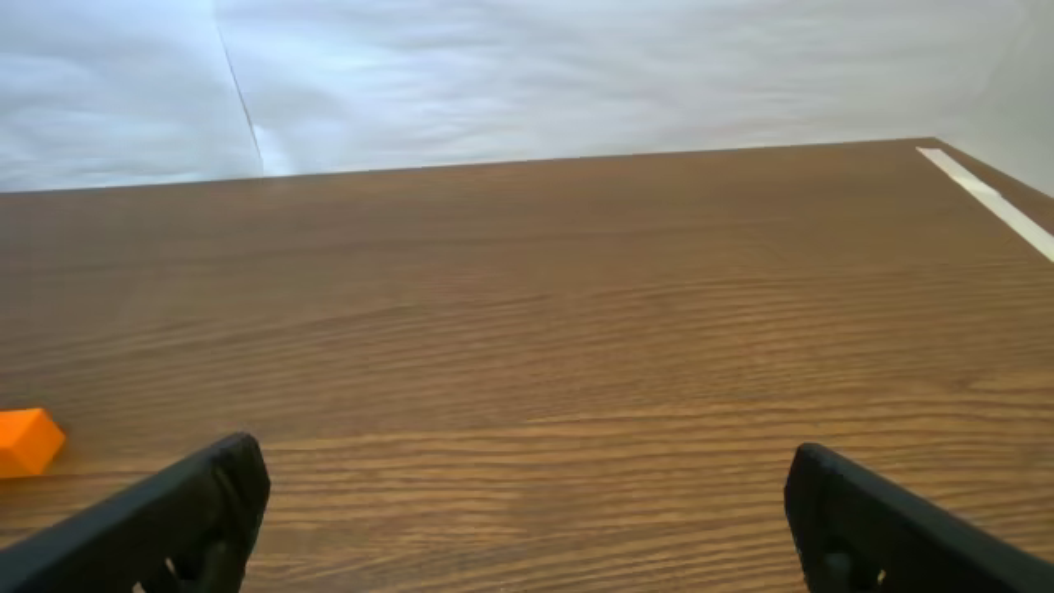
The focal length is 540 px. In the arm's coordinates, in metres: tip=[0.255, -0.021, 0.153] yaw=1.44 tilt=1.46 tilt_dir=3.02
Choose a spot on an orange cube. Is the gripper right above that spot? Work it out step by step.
Orange cube: pixel (25, 443)
Spot straight below the gripper: below the image
Offset right in the image ≈ -0.278 m
Offset up in the image ≈ 0.125 m
Image right, in the arm's axes = (cos(yaw), sin(yaw)) = (cos(1.44), sin(1.44)) = (0.130, 0.991)
Image up, in the arm's axes = (-sin(yaw), cos(yaw)) = (-0.991, 0.130)
Move = offset right × image right + offset up × image up = -0.278 × (0.130, 0.991) + 0.125 × (-0.991, 0.130) = (-0.160, -0.259) m
New position = tip + move = (0.255, -0.021) + (-0.160, -0.259) = (0.095, -0.280) m
Distance to move = √((-0.160)² + (-0.259)²) = 0.304 m
Lined up (within 0.02 m)? 0.304 ≥ 0.02, so no
